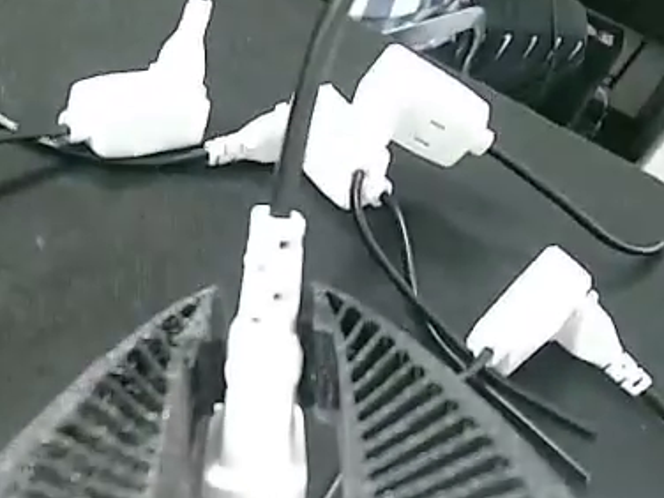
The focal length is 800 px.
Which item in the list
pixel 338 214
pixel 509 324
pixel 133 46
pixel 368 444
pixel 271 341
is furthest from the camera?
pixel 133 46

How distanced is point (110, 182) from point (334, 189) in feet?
0.280

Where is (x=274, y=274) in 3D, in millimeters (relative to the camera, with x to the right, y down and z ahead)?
(-9, 4, 129)

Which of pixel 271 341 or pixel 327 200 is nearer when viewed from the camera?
pixel 271 341

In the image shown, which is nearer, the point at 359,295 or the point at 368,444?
the point at 368,444

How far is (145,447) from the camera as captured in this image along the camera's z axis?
0.098 m

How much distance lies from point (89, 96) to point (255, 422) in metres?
0.210

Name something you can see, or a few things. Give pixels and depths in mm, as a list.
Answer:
- socket block [414,120]: 304 mm
- white plug [255,405]: 122 mm
- white connector [136,110]: 298 mm

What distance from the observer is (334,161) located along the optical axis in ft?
1.022

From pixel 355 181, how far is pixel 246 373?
0.618ft

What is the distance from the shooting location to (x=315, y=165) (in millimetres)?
319

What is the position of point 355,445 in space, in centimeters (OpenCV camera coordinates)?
(0.3, 2.4, 10.0)

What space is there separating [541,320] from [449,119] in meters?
0.084

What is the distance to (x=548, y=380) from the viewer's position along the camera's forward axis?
0.292 m

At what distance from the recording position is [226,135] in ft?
1.132

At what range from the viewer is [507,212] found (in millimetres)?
366

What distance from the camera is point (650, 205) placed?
411mm

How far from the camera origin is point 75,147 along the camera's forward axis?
303mm
